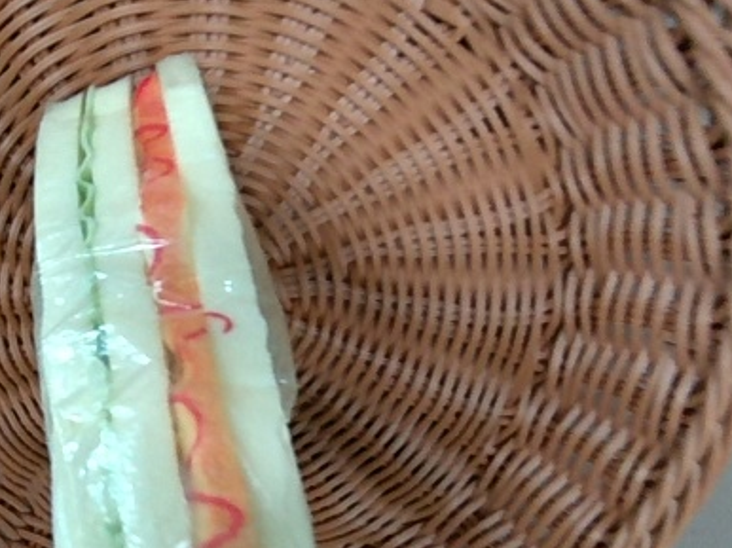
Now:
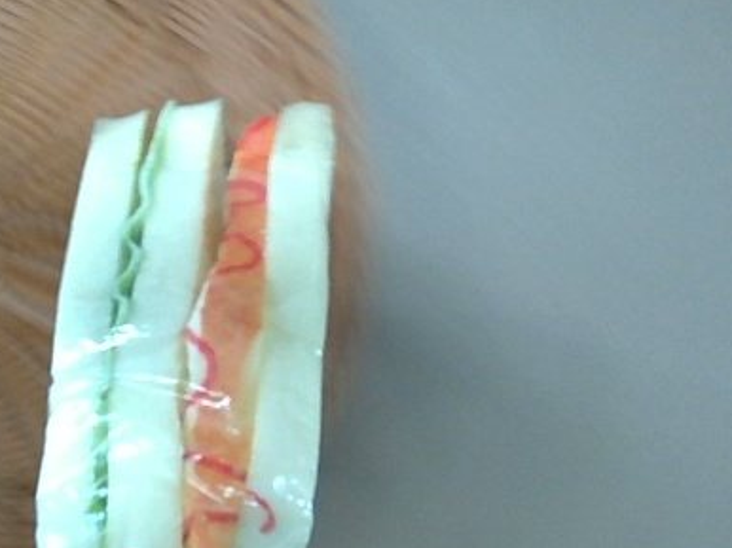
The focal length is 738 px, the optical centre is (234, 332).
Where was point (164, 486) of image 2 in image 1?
moved
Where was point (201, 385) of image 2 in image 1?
moved
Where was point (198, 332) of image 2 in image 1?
moved
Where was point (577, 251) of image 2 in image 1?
out of view
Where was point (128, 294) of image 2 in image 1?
moved
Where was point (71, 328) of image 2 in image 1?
moved
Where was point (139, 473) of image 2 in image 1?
moved
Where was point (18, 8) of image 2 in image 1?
[321, 21]
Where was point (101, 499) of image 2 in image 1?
moved
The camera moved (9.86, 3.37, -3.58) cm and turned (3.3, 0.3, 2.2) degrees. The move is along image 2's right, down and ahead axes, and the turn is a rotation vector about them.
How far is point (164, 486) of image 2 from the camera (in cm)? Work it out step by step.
Match in image 1: it moved, so can't triangulate
Estimated depth ≈ 10.9 cm
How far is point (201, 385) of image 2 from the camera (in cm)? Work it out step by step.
Match in image 1: it moved, so can't triangulate
Estimated depth ≈ 11.3 cm
